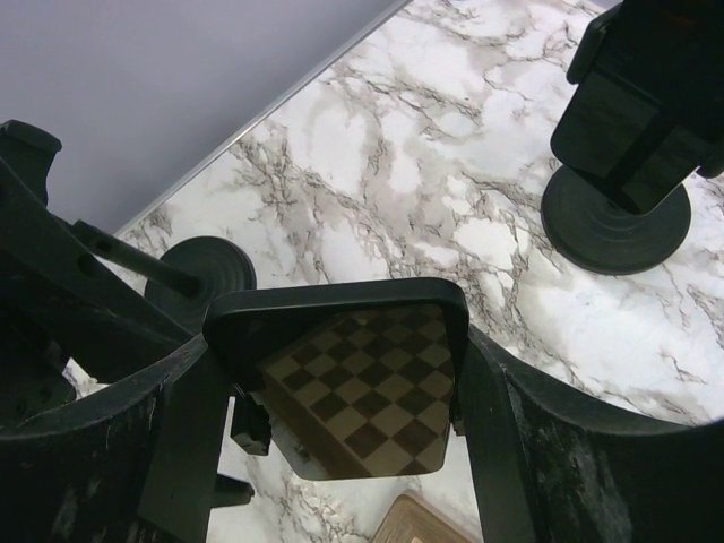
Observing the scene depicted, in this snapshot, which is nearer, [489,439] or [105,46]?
[489,439]

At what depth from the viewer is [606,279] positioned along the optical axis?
35.8cm

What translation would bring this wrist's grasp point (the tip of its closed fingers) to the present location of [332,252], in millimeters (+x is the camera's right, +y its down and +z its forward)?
(-25, -39, 268)

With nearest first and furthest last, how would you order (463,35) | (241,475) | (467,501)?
1. (467,501)
2. (241,475)
3. (463,35)

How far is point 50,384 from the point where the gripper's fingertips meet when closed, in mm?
115

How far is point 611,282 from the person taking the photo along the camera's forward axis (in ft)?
1.170

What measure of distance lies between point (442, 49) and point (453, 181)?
15.8 centimetres

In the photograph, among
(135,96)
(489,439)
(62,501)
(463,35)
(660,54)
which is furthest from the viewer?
(463,35)

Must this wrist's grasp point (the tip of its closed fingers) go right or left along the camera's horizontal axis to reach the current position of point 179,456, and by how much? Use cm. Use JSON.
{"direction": "left", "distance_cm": 3.6}

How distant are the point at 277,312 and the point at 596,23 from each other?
0.207 metres

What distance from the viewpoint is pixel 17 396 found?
0.149 metres

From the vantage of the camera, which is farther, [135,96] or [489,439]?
[135,96]

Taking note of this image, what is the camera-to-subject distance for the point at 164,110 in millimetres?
455

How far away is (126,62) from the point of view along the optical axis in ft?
1.312

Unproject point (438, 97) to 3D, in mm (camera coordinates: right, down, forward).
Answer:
(74, -177, 446)

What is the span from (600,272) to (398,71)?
284 mm

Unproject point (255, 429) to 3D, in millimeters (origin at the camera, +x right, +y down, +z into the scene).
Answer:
(-38, 54, 153)

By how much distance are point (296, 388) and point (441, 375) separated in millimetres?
45

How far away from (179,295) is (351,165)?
0.207 m

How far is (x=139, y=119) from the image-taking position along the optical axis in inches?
17.51

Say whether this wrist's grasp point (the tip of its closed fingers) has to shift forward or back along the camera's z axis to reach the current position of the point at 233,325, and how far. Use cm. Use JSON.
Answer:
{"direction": "back", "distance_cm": 3.5}

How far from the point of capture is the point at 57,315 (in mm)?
140

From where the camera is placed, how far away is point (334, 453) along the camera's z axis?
0.570 ft

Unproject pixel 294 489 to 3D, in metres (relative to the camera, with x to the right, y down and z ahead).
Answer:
(-0.057, 0.175, 0.358)

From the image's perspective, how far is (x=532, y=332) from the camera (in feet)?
1.175

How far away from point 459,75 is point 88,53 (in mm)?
341
